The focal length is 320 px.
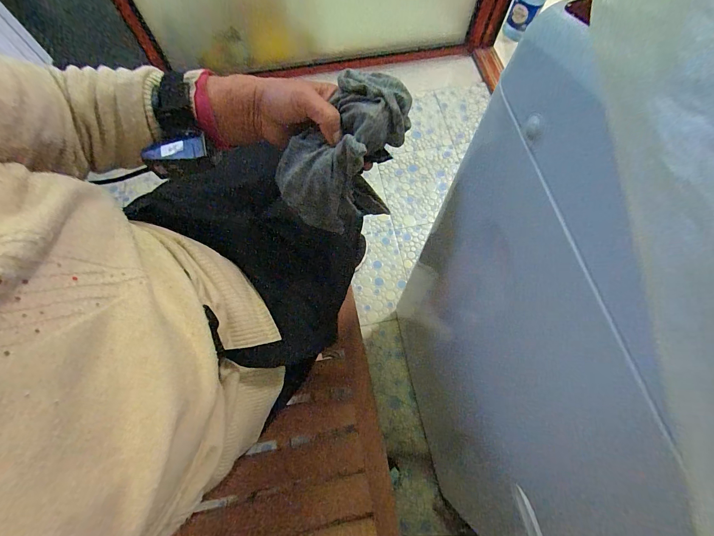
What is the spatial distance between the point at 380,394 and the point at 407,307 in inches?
10.48

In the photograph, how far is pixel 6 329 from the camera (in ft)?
0.535

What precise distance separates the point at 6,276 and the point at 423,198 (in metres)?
1.094

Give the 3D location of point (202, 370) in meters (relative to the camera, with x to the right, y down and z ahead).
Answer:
(-0.118, 0.078, 0.247)

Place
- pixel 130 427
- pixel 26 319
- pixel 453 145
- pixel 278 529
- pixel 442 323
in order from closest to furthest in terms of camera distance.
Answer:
pixel 26 319
pixel 130 427
pixel 278 529
pixel 442 323
pixel 453 145

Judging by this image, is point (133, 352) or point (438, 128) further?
point (438, 128)

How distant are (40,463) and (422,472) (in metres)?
0.842

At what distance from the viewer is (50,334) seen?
177 millimetres

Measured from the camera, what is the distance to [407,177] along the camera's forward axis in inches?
46.13

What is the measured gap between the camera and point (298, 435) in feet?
1.635

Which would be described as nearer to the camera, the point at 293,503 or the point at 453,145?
the point at 293,503

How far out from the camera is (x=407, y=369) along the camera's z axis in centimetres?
94.6

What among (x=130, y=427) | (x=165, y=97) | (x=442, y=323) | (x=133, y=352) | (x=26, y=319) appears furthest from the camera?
(x=442, y=323)

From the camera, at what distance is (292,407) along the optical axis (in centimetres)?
51.2

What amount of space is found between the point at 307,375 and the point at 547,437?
22.90 inches

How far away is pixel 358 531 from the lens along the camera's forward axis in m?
0.437

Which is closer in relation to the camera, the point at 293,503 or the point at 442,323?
the point at 293,503

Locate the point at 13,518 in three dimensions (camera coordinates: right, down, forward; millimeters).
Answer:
(-140, 102, 132)

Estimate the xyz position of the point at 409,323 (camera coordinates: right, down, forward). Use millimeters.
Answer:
(157, 166, 977)

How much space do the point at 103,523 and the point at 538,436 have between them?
82.7 centimetres

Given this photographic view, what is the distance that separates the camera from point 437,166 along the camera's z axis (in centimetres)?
117.9

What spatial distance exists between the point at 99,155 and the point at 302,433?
0.443 meters

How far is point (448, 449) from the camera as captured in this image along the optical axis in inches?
32.08
